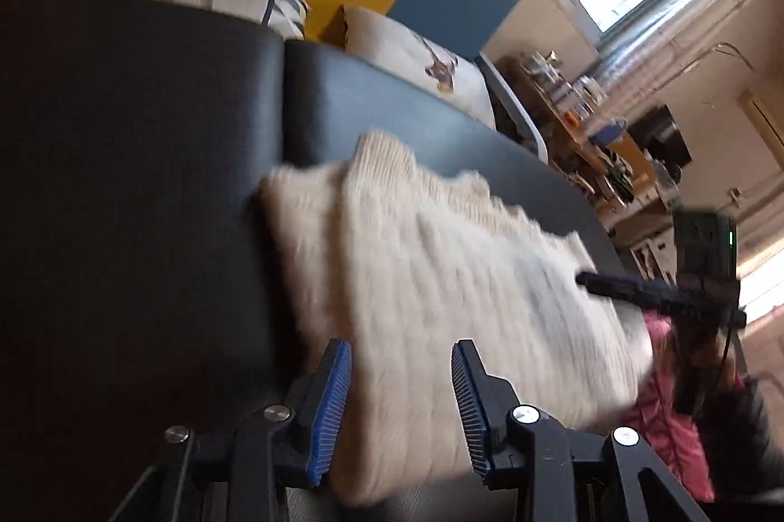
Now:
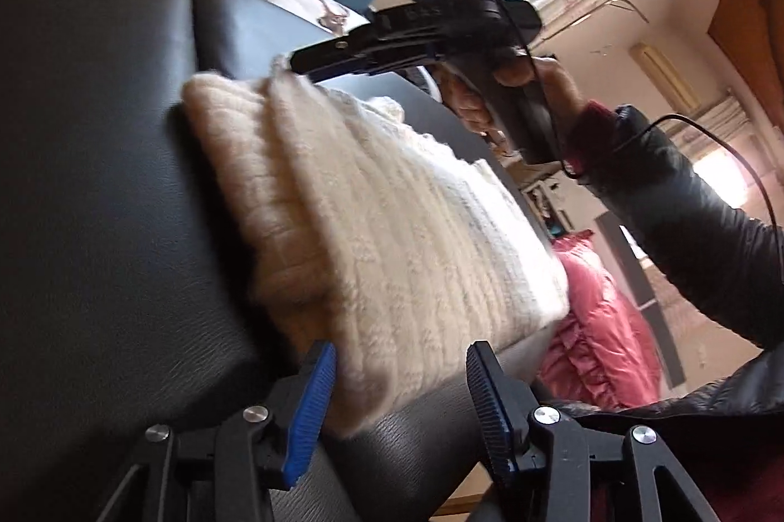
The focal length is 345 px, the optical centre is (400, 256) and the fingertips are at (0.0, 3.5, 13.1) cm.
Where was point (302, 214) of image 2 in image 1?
[346, 328]
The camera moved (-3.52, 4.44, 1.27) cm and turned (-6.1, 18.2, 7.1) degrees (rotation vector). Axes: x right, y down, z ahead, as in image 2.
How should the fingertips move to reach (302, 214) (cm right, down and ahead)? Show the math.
Same point in image 1: (346, 328)
Lens distortion: small
Without the rotation = (346, 328) rotated by (6.1, -18.2, -7.1) degrees = (234, 309)
Parallax in y = 309 - 214 = 95 px
Pixels from centre = 309 - 256 = 53 px
Depth = (focal length · move down - pixels from centre · move ahead) / parallax = (345 · 4.44 - 53 · 1.27) / 95 = (1531.8 - 67.31) / 95 = 1464.49 / 95 = 15.4 cm
Right of the camera = (x - centre x) · depth / focal length = (302 - 400) · 15.4 / 345 = -4.4 cm
Down from the camera = (y - centre y) · depth / focal length = (214 - 256) · 15.4 / 345 = -1.9 cm
From the fingertips = (right, down, depth) - fingertips = (-4.4, -1.9, 15.4) - (0.0, 3.5, 13.1) = (-4.4, -5.4, 2.3) cm
If I closed now, would that point be between the fingertips? no
